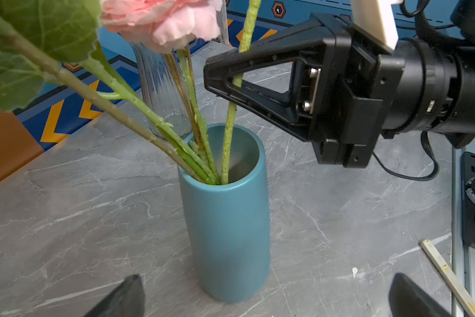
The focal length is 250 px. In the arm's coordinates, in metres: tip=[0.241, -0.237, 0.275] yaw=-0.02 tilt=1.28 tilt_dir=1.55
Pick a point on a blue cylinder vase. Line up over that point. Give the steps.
Blue cylinder vase: pixel (225, 210)
Spot straight below the gripper: below the image
Offset right in the image ≈ -0.031 m
Offset up in the image ≈ 0.075 m
Image right, in the arm's axes = (cos(yaw), sin(yaw)) = (cos(-0.02), sin(-0.02)) = (1.000, -0.020)
Image up, in the arm's axes = (-sin(yaw), cos(yaw)) = (0.020, 1.000)
Move = offset right × image right + offset up × image up = -0.031 × (1.000, -0.020) + 0.075 × (0.020, 1.000) = (-0.029, 0.076) m
Goal = tip + move = (0.241, -0.237) + (-0.029, 0.076) = (0.212, -0.161) m
Distance to move = √((-0.029)² + 0.076²) = 0.081 m
Lined up before the move (within 0.02 m)? 0.081 ≥ 0.02, so no
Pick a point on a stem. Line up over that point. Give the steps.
Stem: pixel (255, 1)
Spot straight below the gripper: below the image
Offset right in the image ≈ -0.006 m
Offset up in the image ≈ 0.128 m
Image right, in the arm's axes = (cos(yaw), sin(yaw)) = (cos(-0.02), sin(-0.02)) = (1.000, -0.020)
Image up, in the arm's axes = (-sin(yaw), cos(yaw)) = (0.020, 1.000)
Move = offset right × image right + offset up × image up = -0.006 × (1.000, -0.020) + 0.128 × (0.020, 1.000) = (-0.003, 0.128) m
Goal = tip + move = (0.241, -0.237) + (-0.003, 0.128) = (0.238, -0.109) m
Distance to move = √((-0.003)² + 0.128²) = 0.128 m
Lined up before the move (within 0.02 m)? 0.128 ≥ 0.02, so no
